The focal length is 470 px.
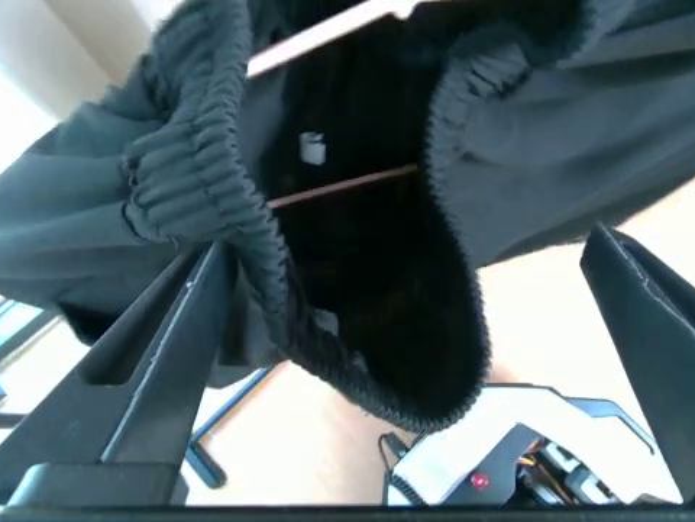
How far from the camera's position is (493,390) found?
896mm

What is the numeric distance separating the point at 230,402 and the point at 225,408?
18 millimetres

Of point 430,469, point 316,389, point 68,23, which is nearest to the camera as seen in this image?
point 68,23

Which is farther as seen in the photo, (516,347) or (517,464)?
(516,347)

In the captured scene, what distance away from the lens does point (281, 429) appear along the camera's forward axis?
1.123 meters

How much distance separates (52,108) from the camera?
64.0cm

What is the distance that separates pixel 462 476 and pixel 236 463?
537 mm

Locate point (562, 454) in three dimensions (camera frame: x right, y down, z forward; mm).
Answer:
(428, 385, 908)

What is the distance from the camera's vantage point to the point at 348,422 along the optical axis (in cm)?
112.0

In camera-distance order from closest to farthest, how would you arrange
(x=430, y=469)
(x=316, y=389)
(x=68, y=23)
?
(x=68, y=23)
(x=430, y=469)
(x=316, y=389)

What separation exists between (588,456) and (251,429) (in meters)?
0.732

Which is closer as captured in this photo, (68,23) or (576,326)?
(68,23)

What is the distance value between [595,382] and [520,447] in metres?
0.388

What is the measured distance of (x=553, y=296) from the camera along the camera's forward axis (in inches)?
47.19

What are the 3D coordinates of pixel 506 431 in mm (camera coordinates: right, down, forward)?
(299, 321, 869)

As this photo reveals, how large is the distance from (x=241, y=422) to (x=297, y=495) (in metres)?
0.211

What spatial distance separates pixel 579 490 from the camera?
0.883m

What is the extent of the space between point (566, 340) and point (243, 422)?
0.820m

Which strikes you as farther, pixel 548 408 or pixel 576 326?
pixel 576 326

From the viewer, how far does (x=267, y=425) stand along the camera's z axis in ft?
3.704

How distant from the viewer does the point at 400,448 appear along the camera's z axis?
91.0 centimetres

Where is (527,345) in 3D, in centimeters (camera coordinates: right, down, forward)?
(45.3, 21.3, 115.8)

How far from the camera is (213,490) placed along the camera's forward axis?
3.568ft
